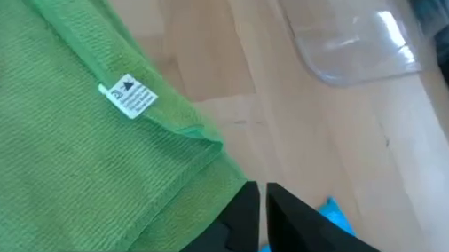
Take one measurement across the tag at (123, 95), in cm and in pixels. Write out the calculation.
True size ~ 1.8 cm
Endpoints: (114, 106), (138, 80)
Size in the image = sqrt((138 - 114)**2 + (106 - 80)**2) = 35 px
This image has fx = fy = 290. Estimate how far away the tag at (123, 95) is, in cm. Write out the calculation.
Depth = focal length * true size / size in the image = 290 * 1.8 / 35 = 14.9 cm
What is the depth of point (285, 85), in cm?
20.3
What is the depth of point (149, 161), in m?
0.152
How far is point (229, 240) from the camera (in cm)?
6.5
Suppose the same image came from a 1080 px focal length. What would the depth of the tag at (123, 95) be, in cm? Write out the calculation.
Depth = focal length * true size / size in the image = 1080 * 1.8 / 35 = 55.5 cm
